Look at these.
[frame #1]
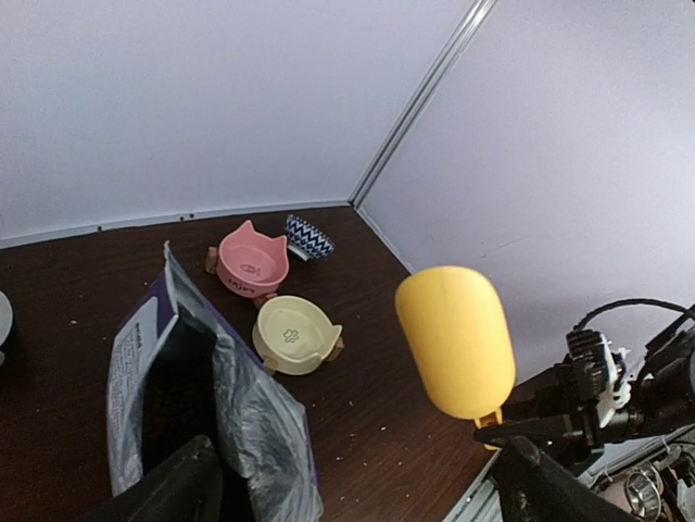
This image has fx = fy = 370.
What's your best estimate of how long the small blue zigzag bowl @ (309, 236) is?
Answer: 0.097 m.
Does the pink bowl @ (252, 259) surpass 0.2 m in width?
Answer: No.
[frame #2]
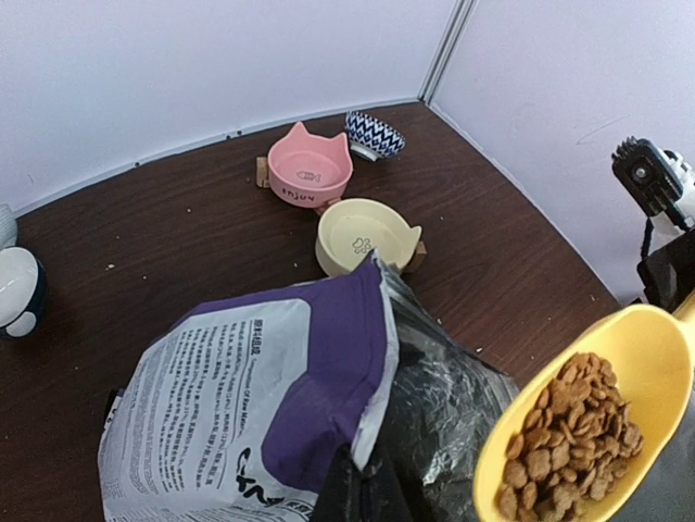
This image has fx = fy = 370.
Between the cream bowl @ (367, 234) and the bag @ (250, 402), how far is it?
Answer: 0.375 m.
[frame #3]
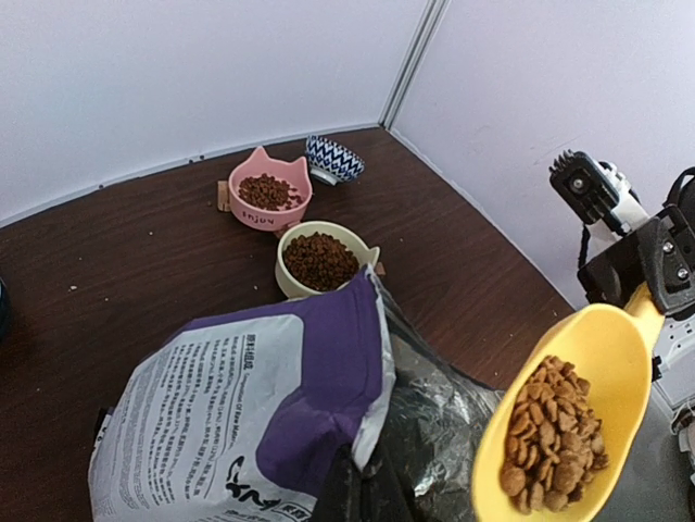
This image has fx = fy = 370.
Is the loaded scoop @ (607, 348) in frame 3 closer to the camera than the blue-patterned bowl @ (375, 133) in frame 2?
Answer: Yes.
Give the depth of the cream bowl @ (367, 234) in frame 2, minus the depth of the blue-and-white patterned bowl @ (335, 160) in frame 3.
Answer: -0.077 m.
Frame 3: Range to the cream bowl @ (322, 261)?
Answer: 0.475 m.
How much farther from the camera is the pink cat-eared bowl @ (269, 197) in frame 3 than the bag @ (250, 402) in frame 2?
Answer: 0.396 m.
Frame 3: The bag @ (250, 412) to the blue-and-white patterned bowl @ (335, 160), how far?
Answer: 0.505 m.
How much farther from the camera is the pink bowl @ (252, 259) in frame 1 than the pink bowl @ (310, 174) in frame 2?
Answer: 0.100 m.
